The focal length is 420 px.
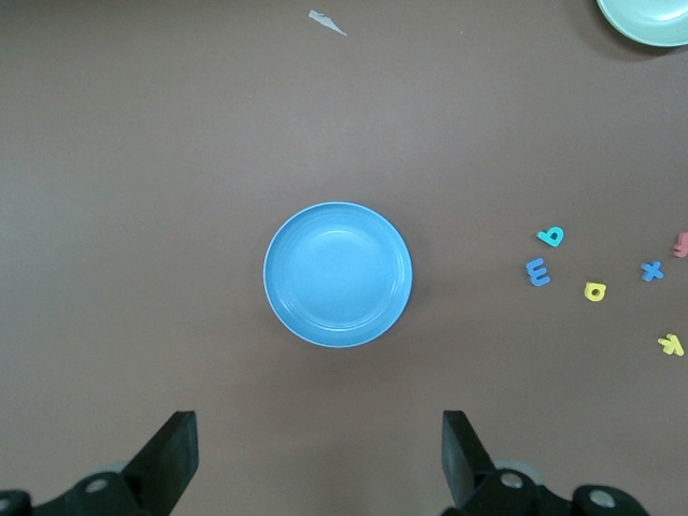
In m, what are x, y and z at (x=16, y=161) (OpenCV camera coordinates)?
(-0.456, -0.139, 0.569)

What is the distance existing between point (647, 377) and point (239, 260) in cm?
60.4

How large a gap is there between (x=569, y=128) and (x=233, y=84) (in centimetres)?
44.6

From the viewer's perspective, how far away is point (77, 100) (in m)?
0.555

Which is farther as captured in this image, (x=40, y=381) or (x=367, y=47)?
(x=40, y=381)

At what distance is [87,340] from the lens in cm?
60.3

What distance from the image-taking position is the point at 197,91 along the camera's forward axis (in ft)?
1.803

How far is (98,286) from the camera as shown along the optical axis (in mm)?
591

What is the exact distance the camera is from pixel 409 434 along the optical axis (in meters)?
0.611

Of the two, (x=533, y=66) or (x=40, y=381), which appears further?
(x=40, y=381)

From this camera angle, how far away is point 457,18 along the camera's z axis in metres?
0.529

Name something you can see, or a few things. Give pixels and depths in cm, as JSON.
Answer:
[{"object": "blue plate", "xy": [338, 274], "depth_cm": 57.4}]

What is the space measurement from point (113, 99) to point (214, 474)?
557 millimetres

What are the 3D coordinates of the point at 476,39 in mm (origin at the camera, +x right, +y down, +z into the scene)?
(166, -288, 532)

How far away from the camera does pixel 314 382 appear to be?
1.980ft

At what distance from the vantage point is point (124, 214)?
576 millimetres

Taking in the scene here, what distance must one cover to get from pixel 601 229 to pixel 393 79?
34.6 centimetres
